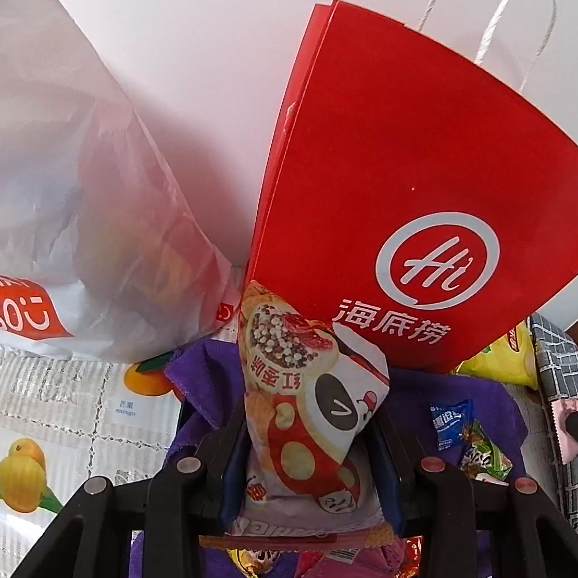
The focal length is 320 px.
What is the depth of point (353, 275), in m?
0.197
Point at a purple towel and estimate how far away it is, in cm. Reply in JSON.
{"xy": [206, 373], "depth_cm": 22.6}
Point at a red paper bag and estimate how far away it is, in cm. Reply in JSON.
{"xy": [426, 209], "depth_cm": 15.3}
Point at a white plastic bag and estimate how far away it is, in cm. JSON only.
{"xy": [44, 211], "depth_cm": 9.4}
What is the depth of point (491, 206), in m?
0.147
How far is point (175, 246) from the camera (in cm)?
19.4
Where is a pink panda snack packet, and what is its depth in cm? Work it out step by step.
Location: (316, 382)
Edges: (246, 408), (373, 413)
Size in the image = sqrt((373 - 246)^2 + (413 - 408)^2) = 127 px
True size ≈ 3.5 cm
Distance from the camera = focal length * true size / size in the image = 320 * 3.5 / 127 = 8.8 cm
